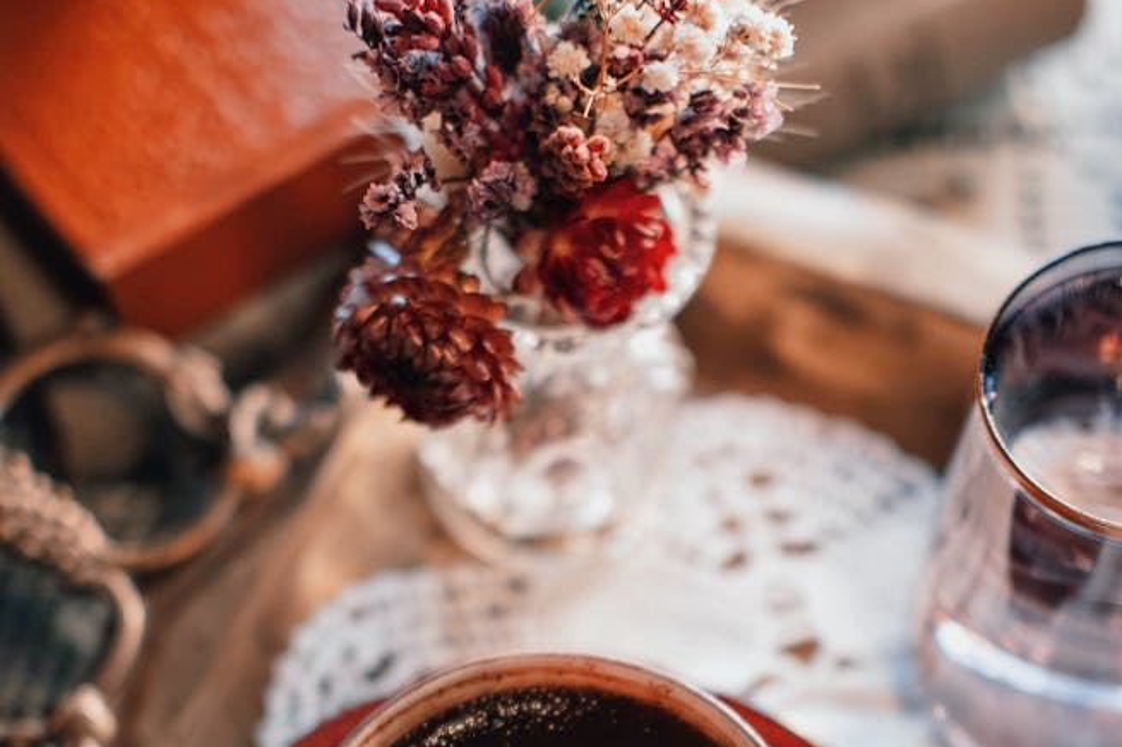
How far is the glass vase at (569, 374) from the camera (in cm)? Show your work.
Edges: (710, 199), (478, 553)
Real size: about 7.2 cm
Size in pixels = sqrt((710 - 478)^2 + (553 - 199)^2) = 423 px
Focal length: about 2530 px
Distance from the camera = focal length * real size / size in pixels = 2530 * 7.2 / 423 = 43.1 cm
